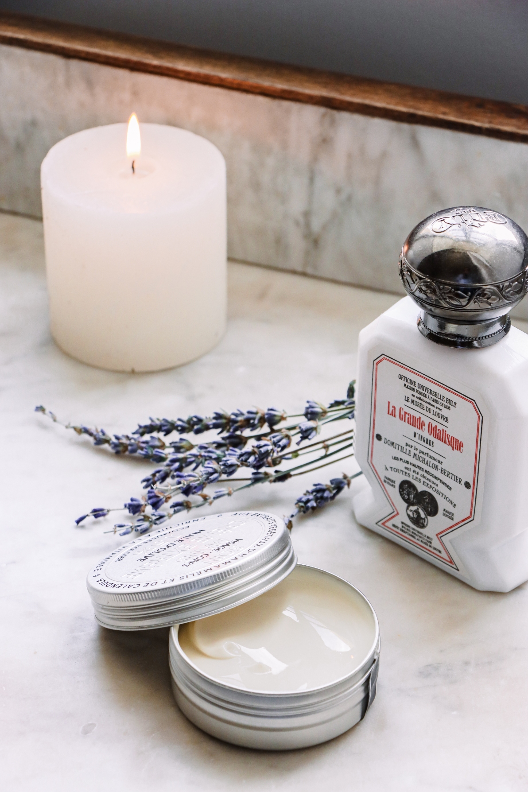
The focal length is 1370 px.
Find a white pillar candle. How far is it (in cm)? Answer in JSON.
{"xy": [136, 247], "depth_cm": 60.3}
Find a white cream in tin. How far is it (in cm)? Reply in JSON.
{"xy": [286, 636], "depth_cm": 47.6}
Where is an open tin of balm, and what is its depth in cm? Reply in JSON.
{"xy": [246, 628], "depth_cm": 47.7}
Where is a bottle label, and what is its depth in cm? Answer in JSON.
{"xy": [424, 456], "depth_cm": 50.7}
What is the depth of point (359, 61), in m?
0.683
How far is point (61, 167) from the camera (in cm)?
62.0
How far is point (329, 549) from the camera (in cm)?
53.8
